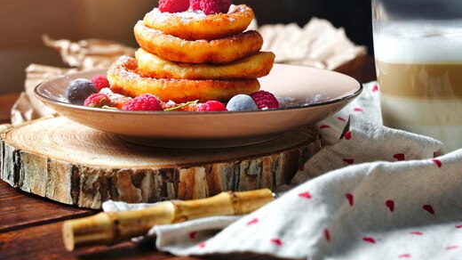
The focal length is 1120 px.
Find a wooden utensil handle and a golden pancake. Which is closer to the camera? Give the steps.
Wooden utensil handle: pixel (156, 215), depth ~ 59.2 cm
Golden pancake: pixel (172, 86), depth ~ 71.2 cm
Comparison: 59.2 < 71.2
Answer: wooden utensil handle
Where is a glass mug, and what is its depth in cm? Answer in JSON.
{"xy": [446, 59], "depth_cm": 72.7}
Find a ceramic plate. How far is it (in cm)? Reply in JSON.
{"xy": [216, 125], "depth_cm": 65.6}
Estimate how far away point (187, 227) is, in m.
0.585
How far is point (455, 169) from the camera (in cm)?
65.8
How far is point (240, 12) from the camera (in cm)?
73.8
